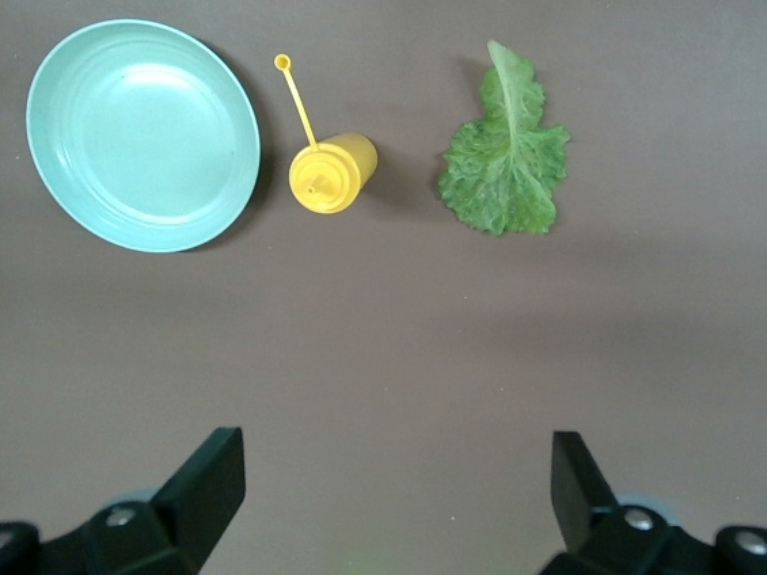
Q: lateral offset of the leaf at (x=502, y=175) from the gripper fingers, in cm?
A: 7.2 cm to the right
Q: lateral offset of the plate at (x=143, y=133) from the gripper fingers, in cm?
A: 25.0 cm to the left
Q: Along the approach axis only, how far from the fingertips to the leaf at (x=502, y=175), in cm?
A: 31.9 cm
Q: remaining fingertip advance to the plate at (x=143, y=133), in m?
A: 0.323 m
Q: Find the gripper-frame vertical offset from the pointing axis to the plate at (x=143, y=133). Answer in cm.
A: 13.0 cm up
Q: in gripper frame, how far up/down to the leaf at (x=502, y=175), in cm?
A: 9.2 cm up
